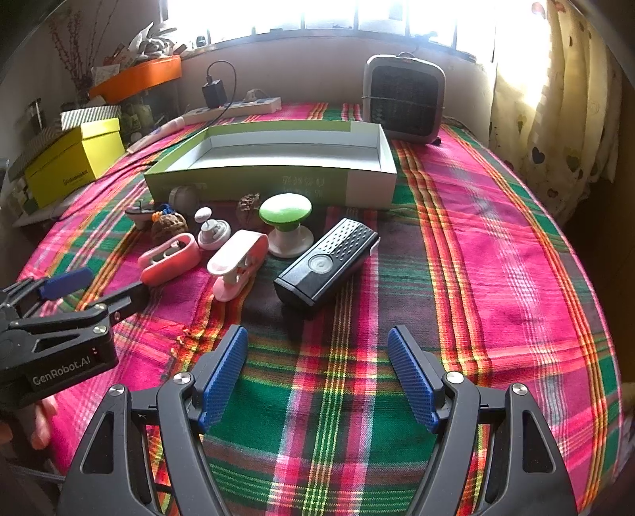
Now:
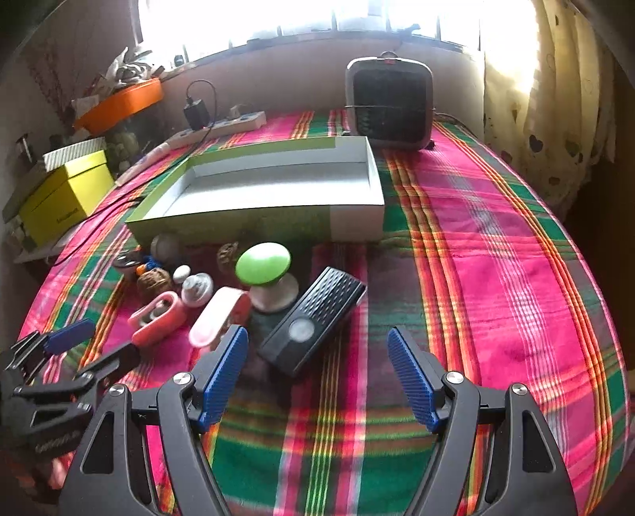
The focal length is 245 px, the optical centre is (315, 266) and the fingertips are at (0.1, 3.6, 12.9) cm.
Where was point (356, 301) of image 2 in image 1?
[370, 248]
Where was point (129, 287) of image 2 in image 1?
[139, 235]
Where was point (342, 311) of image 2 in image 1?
[358, 253]
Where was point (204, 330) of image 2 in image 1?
[221, 263]
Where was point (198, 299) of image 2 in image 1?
[214, 242]
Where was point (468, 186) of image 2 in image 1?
[470, 178]
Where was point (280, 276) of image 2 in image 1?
[300, 220]
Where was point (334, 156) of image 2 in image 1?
[348, 138]
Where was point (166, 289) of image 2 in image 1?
[182, 231]
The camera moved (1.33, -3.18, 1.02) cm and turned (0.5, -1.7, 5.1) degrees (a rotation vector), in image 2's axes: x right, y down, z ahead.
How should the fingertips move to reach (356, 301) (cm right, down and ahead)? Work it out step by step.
Match in image 1: (370, 248)
Lens distortion: small
With the camera's turn undone = (370, 248) rotated by (-0.5, 1.7, -5.1) degrees = (376, 245)
Shift in y = 245 − 301 = -56 px
Pixels from centre = 245 − 266 = -21 px
Depth = (focal length × move down − pixels from centre × move ahead) / shift = (245 × (-3.18) − (-21) × 1.02) / (-56) = (-779.1 − (-21.42)) / (-56) = -757.68 / (-56) = 13.5 cm
Right of the camera = (x − centre x) × depth / focal length = (356 − 315) × 13.5 / 245 = 2.3 cm
Down from the camera = (y − centre y) × depth / focal length = (301 − 266) × 13.5 / 245 = 1.9 cm
Offset = (right, down, depth) − fingertips = (2.3, 1.9, 13.5) − (0.1, 3.6, 12.9) = (2.2, -1.7, 0.6) cm
If I closed now, would that point be between the fingertips? maybe
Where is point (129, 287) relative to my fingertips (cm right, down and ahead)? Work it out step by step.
Match in image 1: (139, 235)
Lens distortion: too large to triangulate
Depth ≈ 18.0 cm
Right of the camera ≈ -17.4 cm
Down from the camera ≈ 2.0 cm
Offset = (right, down, depth) − fingertips = (-17.4, 2.0, 18.0) − (0.1, 3.6, 12.9) = (-17.5, -1.6, 5.1) cm
If I closed now, would that point be between the fingertips? no
